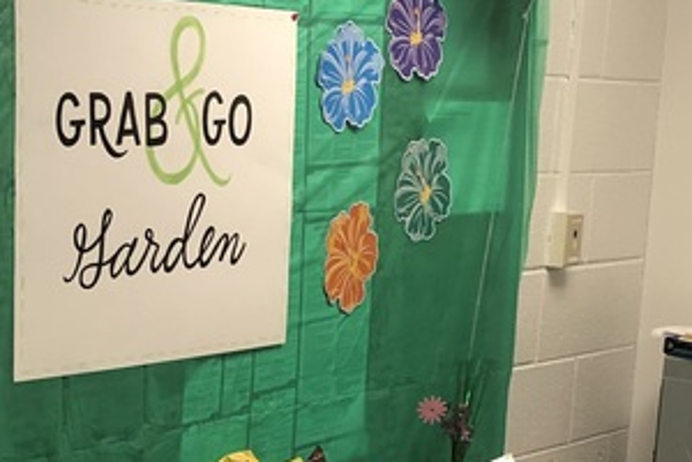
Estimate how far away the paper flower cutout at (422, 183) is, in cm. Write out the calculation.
Opposite edges: (422, 137), (422, 242)
Real size: about 19.2 cm
Size in the image = 242 - 137 = 105 px
Focal length: about 1840 px
Distance from the camera = focal length * real size / size in the image = 1840 * 19.2 / 105 = 336.5 cm
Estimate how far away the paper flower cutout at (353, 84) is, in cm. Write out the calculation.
Opposite edges: (353, 24), (340, 133)
Real size: about 18.9 cm
Size in the image = sqrt((353 - 340)^2 + (133 - 24)^2) = 110 px
Distance from the camera = focal length * real size / size in the image = 1840 * 18.9 / 110 = 316.1 cm
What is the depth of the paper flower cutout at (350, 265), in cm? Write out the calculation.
Opposite edges: (356, 203), (347, 314)
Real size: about 19.6 cm
Size in the image = sqrt((356 - 347)^2 + (314 - 203)^2) = 111 px
Distance from the camera = focal length * real size / size in the image = 1840 * 19.6 / 111 = 324.9 cm
